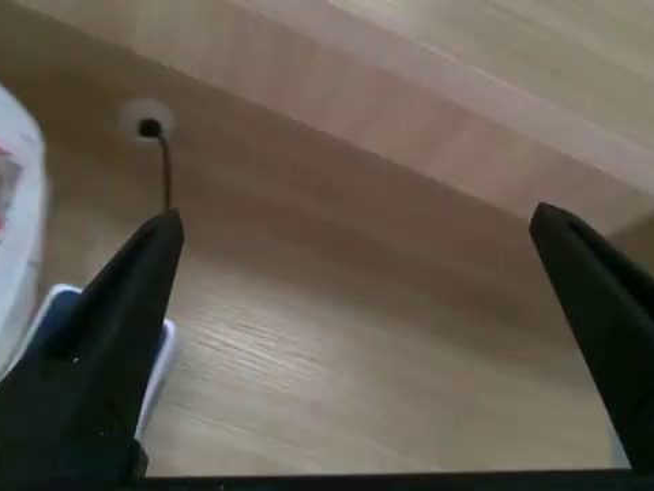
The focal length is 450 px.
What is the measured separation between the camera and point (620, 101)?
27.8cm

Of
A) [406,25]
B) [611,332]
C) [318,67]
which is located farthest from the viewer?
[318,67]

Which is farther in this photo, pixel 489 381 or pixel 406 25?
pixel 489 381

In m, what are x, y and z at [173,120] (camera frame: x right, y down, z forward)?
(-0.169, -0.138, 0.488)

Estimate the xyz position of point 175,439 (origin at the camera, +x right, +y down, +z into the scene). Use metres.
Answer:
(-0.123, 0.158, 0.360)

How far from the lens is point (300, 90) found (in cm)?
48.6

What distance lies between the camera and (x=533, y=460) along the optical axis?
1.472 ft

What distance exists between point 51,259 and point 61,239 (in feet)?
0.07

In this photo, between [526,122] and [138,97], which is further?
[138,97]

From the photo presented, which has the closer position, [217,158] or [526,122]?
[526,122]

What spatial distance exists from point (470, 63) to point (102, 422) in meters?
0.27

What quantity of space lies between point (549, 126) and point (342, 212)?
26.1 centimetres

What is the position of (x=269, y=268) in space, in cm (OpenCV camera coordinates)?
(-5.8, 2.3, 45.1)

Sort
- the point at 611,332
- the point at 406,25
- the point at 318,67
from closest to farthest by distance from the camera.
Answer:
the point at 611,332, the point at 406,25, the point at 318,67

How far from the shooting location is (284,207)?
0.48 meters

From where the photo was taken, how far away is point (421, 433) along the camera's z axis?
1.399 ft

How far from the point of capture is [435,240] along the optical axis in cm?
53.0

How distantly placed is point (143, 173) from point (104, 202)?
0.05 m

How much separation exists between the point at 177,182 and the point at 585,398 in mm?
504

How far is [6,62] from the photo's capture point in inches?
17.84

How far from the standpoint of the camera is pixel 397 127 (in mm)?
505

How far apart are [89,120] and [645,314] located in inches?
19.85

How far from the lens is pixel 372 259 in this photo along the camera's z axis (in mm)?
492
